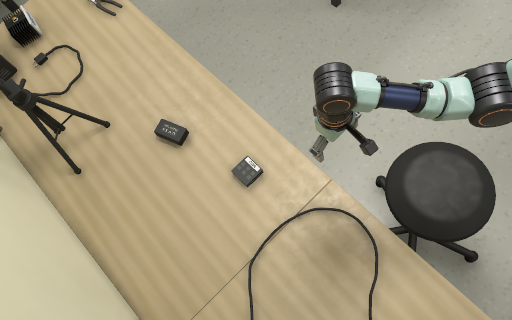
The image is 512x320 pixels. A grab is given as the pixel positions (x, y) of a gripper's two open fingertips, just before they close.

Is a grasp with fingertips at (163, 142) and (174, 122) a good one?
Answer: Yes

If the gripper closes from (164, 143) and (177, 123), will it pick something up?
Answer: Yes

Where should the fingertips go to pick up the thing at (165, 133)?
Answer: [[167, 143], [178, 124]]

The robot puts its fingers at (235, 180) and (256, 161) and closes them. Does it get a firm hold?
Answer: Yes

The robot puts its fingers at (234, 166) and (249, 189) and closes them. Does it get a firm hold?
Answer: Yes

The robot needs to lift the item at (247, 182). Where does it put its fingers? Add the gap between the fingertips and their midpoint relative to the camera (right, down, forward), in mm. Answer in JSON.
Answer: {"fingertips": [[237, 182], [258, 162]], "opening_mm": 90, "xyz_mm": [-25, 38, 1382]}

